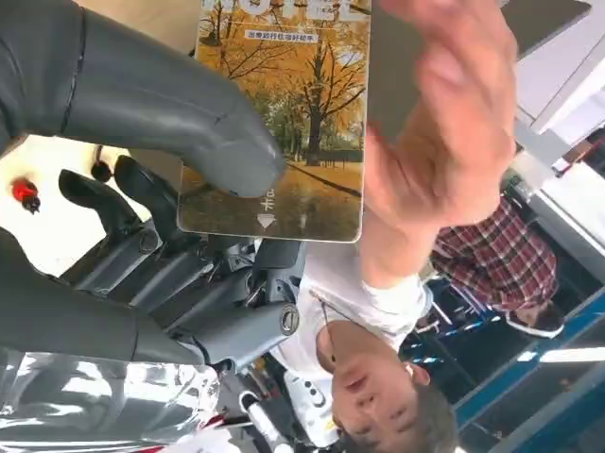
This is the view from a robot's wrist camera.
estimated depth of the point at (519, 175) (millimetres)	2869
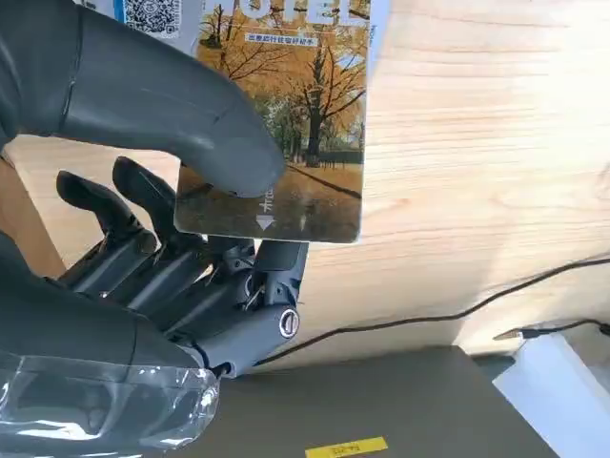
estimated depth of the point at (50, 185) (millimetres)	223
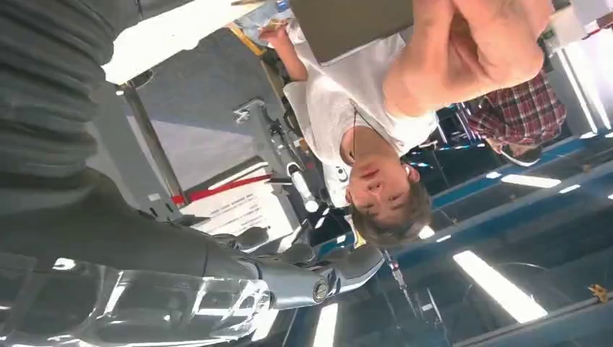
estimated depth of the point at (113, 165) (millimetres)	1259
